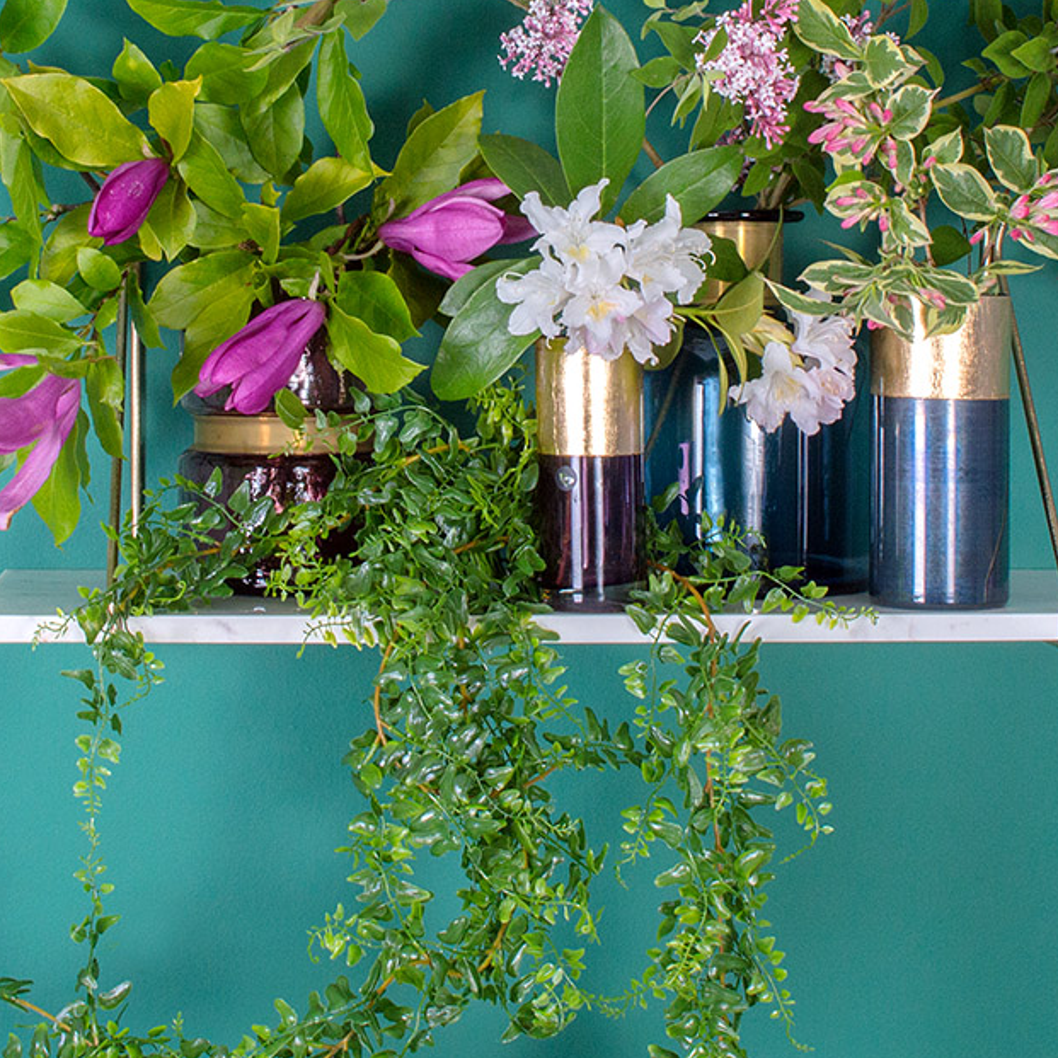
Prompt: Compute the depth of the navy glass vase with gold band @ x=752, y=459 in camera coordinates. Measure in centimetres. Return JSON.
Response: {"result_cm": 118.4}

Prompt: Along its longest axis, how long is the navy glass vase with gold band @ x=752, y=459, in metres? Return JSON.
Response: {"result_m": 0.227}

